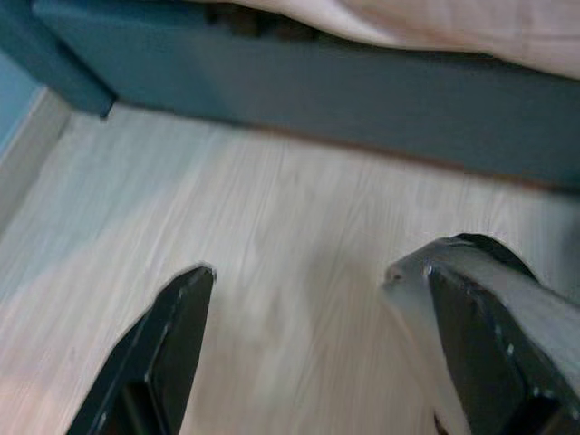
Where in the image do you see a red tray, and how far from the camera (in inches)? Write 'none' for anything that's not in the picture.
none
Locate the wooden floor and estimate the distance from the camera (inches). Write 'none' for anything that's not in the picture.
(273, 235), 23.3 inches
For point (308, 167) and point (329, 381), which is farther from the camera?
Farther: point (308, 167)
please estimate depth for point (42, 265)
Point (42, 265) sits about 24.3 inches away.
